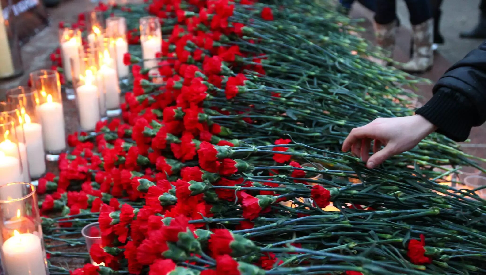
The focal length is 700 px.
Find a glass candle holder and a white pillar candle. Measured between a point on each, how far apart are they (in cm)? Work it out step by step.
Glass candle holder: at (30, 127), depth: about 150.8 cm
White pillar candle: at (33, 146), depth: about 150.4 cm
Difference across the image: about 4.2 cm
Depth difference = 150.8 - 150.4 = 0.4 cm
Distance = sqrt(difference across the image^2 + depth difference^2) = sqrt(4.2^2 + 0.4^2) = 4.2 cm
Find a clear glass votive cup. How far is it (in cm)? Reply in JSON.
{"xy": [50, 111], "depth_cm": 157.4}
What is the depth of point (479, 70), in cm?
115.5
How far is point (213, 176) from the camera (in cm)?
108.8
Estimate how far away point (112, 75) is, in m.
1.802
